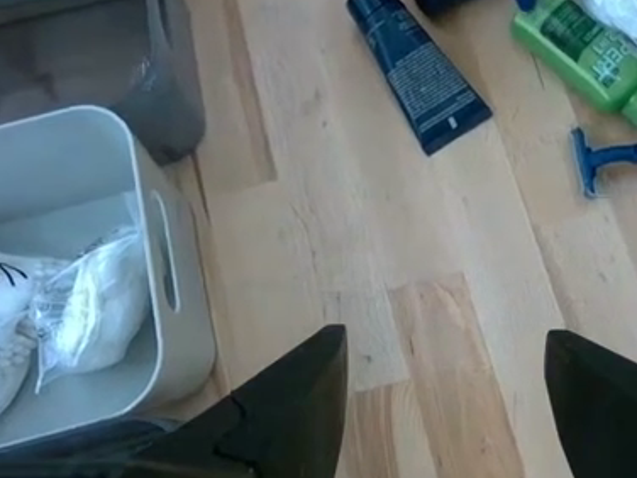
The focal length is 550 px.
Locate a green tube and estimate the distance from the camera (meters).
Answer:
(587,48), 0.286 meters

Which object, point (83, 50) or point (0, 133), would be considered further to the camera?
point (83, 50)

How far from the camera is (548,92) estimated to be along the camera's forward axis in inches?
12.23

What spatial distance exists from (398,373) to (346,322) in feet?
0.129

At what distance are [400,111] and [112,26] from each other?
193 millimetres

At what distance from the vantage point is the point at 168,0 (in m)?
0.317

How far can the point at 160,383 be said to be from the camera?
229 mm

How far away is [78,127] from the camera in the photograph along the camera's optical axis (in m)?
0.272

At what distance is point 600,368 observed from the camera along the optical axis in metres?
0.079

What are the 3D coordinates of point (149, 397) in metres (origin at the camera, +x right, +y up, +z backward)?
(-0.066, -0.063, -0.227)

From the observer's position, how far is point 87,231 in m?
0.335

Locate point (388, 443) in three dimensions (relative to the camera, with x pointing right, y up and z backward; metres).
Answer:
(0.037, -0.106, -0.279)

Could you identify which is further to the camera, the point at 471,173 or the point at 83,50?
the point at 83,50

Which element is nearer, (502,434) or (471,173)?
(502,434)

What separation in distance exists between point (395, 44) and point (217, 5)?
12.6cm

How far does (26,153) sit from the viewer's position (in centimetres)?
28.6

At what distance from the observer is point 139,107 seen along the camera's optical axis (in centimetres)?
28.7
